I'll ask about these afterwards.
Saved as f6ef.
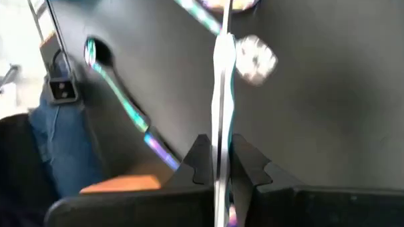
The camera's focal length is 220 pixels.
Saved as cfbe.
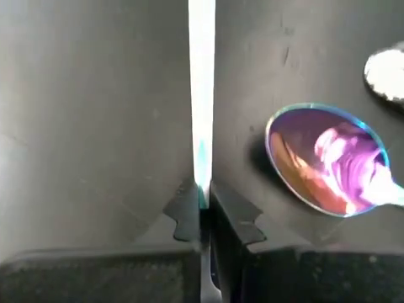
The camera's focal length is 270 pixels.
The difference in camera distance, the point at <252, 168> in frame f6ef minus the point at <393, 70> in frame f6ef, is -104 millimeters.
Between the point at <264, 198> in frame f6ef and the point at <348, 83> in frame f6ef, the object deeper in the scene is the point at <348, 83> in frame f6ef.
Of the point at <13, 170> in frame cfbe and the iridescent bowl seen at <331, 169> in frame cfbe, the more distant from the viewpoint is the point at <13, 170> in frame cfbe.
